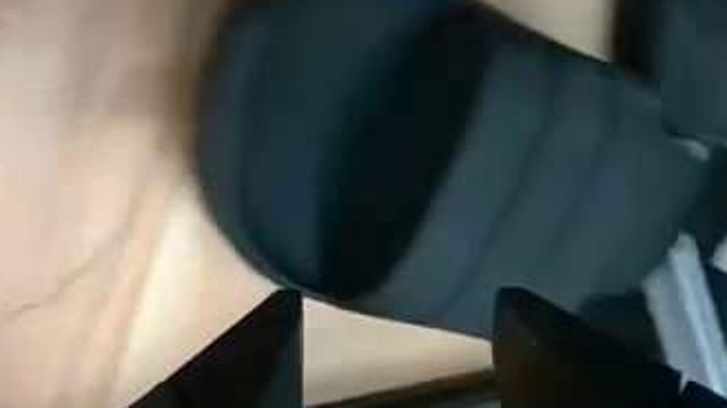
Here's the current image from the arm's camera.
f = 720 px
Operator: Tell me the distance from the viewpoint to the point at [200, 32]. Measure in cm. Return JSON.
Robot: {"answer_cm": 16.9}
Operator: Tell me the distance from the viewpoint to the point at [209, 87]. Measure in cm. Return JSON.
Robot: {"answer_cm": 17.4}
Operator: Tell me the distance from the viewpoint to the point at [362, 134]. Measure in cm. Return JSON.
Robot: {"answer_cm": 19.3}
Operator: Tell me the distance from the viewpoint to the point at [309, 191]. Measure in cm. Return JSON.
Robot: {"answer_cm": 19.3}
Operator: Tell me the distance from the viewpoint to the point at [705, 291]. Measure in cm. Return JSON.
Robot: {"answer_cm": 34.2}
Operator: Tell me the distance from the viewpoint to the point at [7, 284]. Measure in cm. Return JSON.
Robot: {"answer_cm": 17.1}
